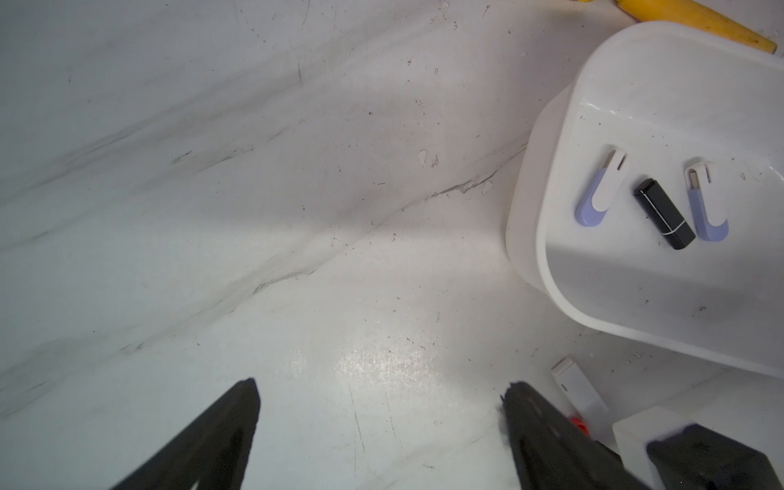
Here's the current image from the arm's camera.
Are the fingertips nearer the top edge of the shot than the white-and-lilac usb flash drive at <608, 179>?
no
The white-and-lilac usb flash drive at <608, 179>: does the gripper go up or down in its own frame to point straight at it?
up
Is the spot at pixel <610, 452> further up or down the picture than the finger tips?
down
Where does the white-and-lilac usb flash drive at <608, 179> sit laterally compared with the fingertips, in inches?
right 6.7in
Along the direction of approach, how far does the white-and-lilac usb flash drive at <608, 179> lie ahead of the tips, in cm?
14.5cm
